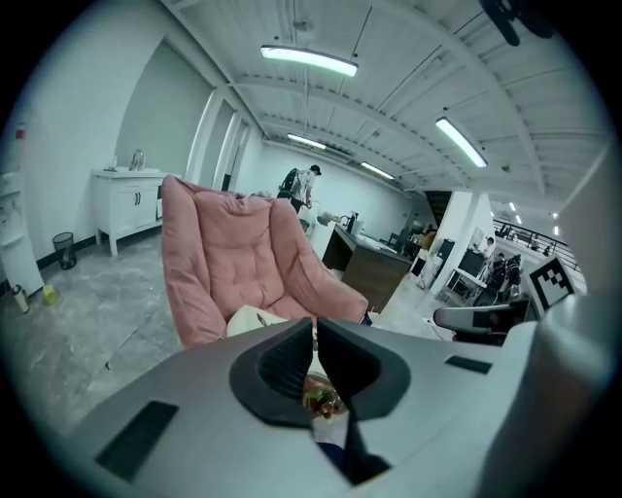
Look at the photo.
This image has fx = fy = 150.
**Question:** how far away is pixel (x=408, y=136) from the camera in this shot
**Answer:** ~2.031 m

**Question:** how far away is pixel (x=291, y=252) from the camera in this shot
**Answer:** ~0.720 m

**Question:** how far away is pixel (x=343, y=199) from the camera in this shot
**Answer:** ~4.570 m

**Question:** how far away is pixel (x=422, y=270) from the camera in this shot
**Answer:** ~2.853 m

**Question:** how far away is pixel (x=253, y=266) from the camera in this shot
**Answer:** ~0.624 m

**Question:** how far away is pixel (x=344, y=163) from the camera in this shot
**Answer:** ~4.283 m

